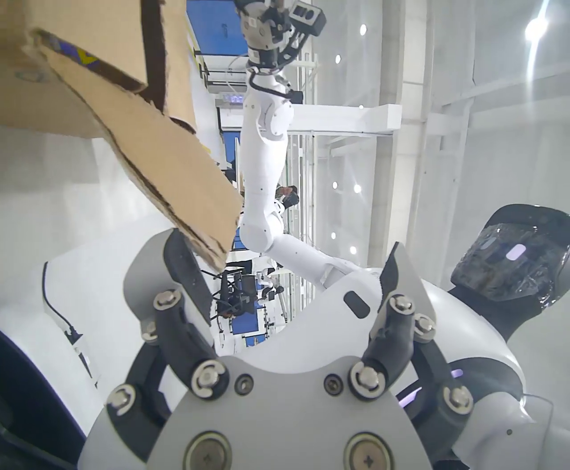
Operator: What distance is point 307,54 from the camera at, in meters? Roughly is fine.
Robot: About 6.9 m
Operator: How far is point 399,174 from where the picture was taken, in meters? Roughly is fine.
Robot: About 7.3 m
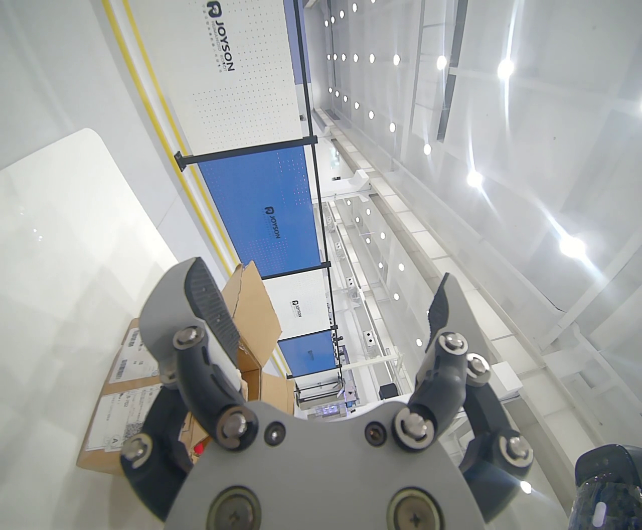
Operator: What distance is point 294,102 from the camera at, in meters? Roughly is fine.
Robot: About 1.9 m
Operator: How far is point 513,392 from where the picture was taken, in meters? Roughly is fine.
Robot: About 6.2 m
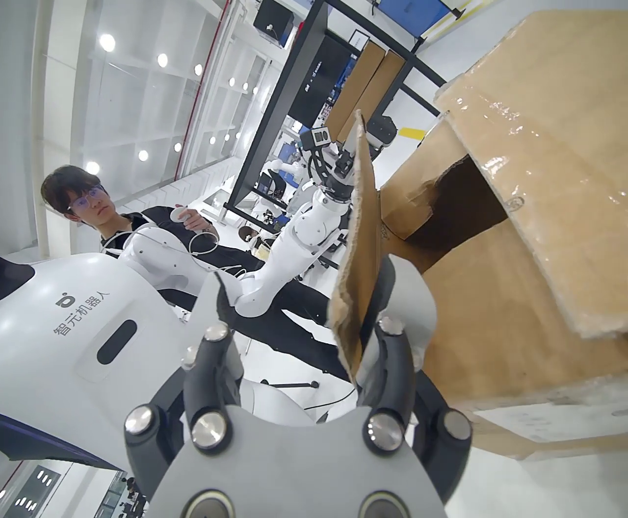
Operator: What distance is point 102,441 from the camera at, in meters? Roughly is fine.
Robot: About 0.3 m
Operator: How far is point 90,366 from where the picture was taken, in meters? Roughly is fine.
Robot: About 0.3 m
